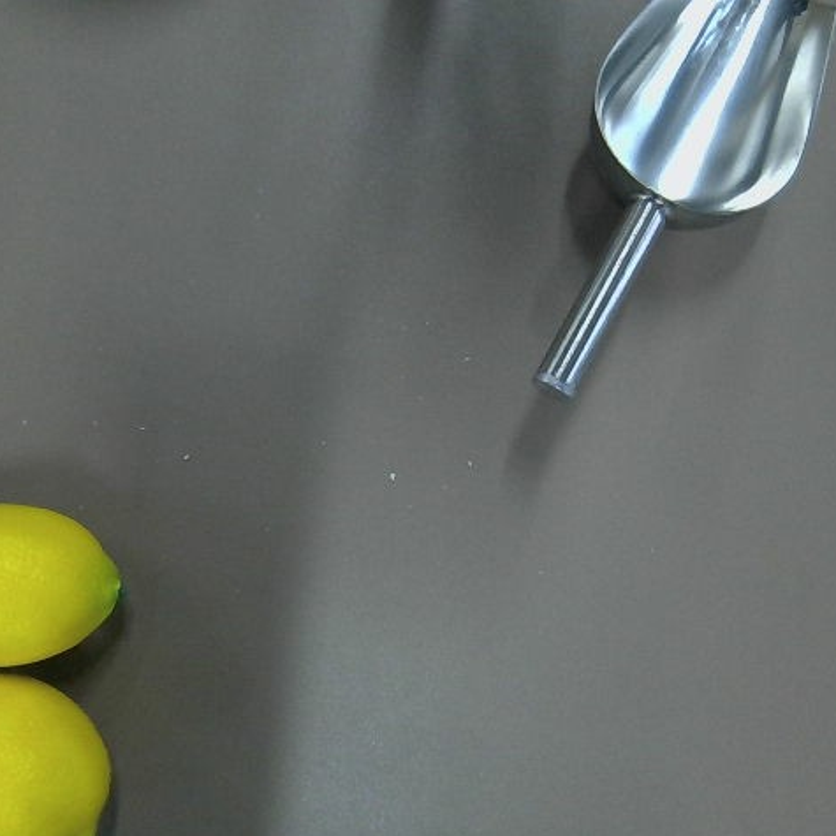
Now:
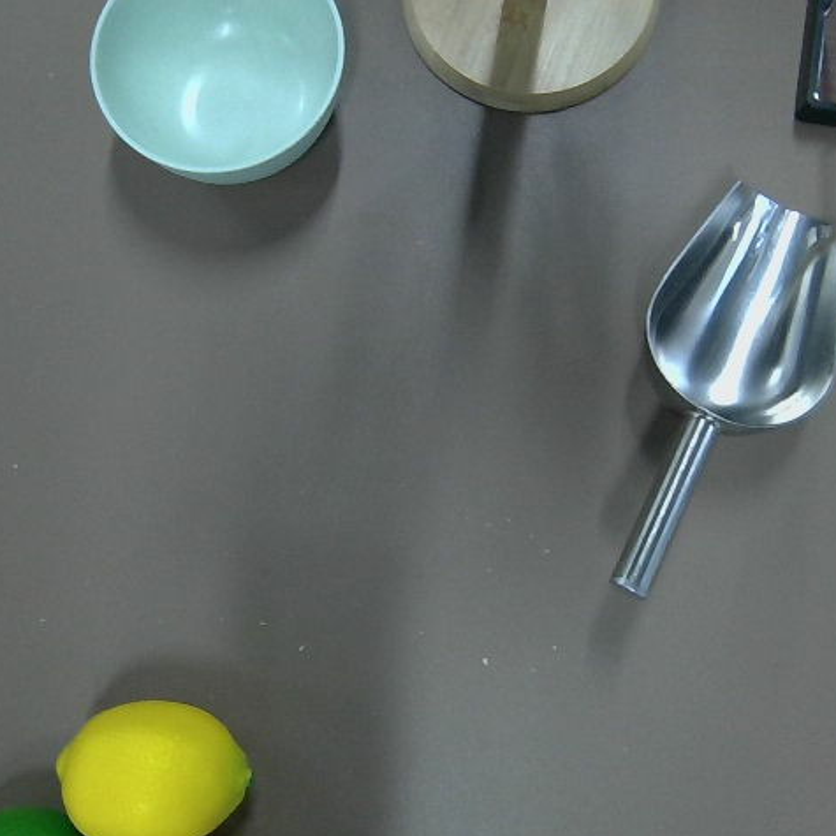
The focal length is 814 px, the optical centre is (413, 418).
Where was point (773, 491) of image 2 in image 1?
[720, 302]
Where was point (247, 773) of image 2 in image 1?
[116, 583]
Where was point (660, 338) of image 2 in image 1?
[609, 110]
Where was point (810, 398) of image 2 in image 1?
[772, 186]
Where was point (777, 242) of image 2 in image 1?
[748, 18]
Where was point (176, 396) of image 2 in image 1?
[44, 163]
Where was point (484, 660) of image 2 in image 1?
[391, 475]
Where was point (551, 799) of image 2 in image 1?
[458, 623]
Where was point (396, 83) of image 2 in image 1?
out of view
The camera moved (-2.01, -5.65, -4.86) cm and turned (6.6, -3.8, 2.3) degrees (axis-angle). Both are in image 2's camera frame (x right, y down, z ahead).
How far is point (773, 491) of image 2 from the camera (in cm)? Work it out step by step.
Same point in image 1: (720, 302)
Lens distortion: small
With the camera's turn undone = (720, 302) rotated by (-6.6, 3.8, -2.3) degrees = (777, 381)
Parallax in y = 381 - 491 = -110 px
Pixels from centre = 381 - 418 = -37 px
Depth = (focal length × move down - pixels from centre × move ahead) / parallax = (814 × (-5.65) - (-37) × (-4.86)) / (-110) = (-4599.1 - 179.82) / (-110) = -4778.92 / (-110) = 43.4 cm
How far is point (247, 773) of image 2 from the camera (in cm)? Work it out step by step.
Same point in image 1: (116, 583)
Lens distortion: small
With the camera's turn undone = (116, 583) rotated by (-6.6, 3.8, -2.3) degrees = (176, 690)
Parallax in y = 690 - 773 = -83 px
Pixels from centre = 690 - 418 = 272 px
Depth = (focal length × move down - pixels from centre × move ahead) / parallax = (814 × (-5.65) - 272 × (-4.86)) / (-83) = (-4599.1 - (-1321.92)) / (-83) = -3277.18 / (-83) = 39.5 cm
